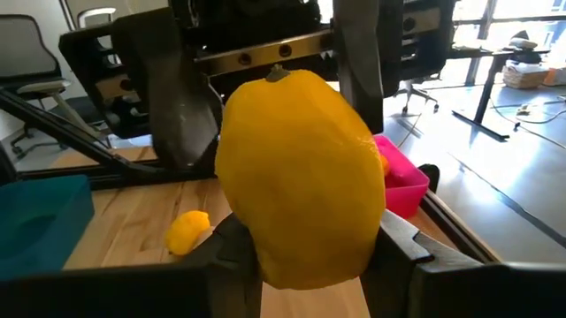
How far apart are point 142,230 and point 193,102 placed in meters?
0.414

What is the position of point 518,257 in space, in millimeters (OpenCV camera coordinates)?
(1190, 507, 1475)

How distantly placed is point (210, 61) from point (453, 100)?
13.196ft

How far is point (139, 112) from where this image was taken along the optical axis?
0.163 m

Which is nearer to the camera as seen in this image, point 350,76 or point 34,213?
point 350,76

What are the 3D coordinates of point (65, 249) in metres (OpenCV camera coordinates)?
(-0.308, 0.124, 0.392)

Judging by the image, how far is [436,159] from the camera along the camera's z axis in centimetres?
241.5

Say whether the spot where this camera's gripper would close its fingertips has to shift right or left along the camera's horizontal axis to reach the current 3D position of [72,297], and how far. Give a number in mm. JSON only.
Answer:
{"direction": "left", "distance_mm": 37}

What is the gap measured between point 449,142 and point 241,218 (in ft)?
9.957

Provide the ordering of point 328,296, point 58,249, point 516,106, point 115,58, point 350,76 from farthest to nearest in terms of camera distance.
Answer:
point 516,106, point 58,249, point 328,296, point 115,58, point 350,76

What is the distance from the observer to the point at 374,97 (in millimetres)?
79

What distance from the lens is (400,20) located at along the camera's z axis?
122mm

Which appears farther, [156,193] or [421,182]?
[156,193]

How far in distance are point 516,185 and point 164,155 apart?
258.1 cm

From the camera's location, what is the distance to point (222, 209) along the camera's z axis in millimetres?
494

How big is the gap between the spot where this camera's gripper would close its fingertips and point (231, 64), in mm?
82

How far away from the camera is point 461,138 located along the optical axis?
108.79 inches

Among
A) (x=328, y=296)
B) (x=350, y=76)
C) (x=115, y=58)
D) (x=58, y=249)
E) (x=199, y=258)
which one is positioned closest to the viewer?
(x=199, y=258)

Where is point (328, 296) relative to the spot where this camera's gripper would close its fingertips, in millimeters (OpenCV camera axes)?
(37, 145, 234)

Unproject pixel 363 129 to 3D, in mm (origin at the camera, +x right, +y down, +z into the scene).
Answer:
(20, -8, 77)

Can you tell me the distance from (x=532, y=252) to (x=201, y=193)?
1.794m

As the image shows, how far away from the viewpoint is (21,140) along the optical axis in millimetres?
2715

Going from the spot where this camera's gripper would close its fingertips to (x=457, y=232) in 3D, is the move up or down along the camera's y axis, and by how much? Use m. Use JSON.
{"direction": "down", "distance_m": 0.086}

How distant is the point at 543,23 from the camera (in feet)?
12.759

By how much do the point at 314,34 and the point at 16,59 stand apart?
130.20 inches

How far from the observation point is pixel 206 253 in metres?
0.062

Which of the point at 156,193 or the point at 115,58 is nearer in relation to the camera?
the point at 115,58
